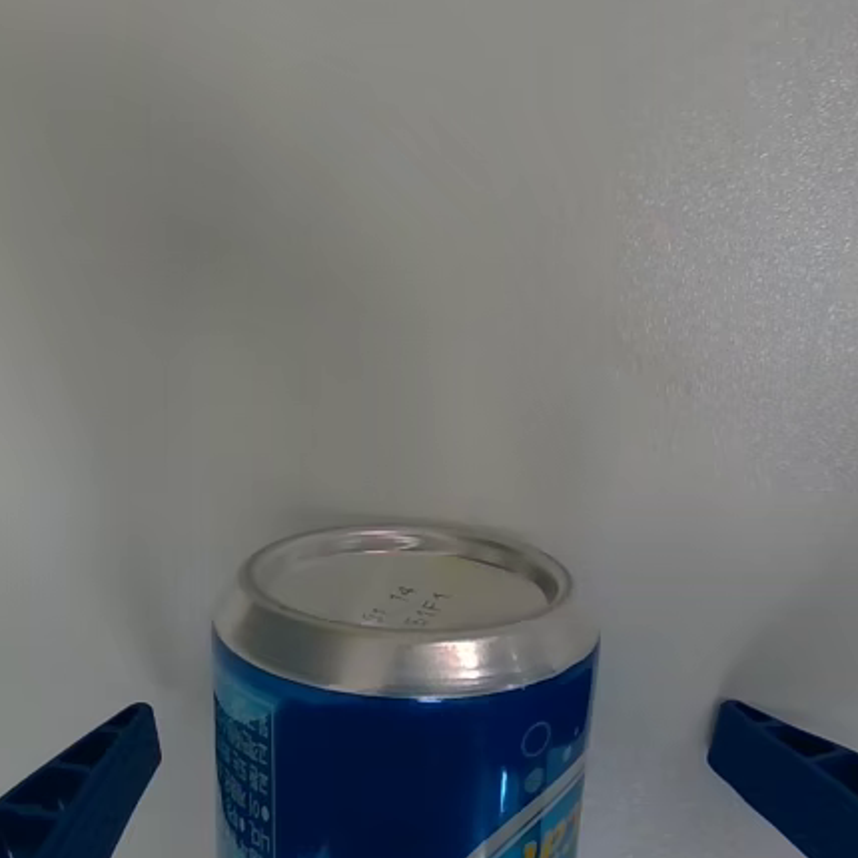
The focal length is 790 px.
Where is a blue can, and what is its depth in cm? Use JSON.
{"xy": [408, 831], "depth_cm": 8.9}
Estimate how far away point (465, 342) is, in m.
0.127
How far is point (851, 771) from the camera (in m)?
0.111
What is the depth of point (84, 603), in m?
0.147
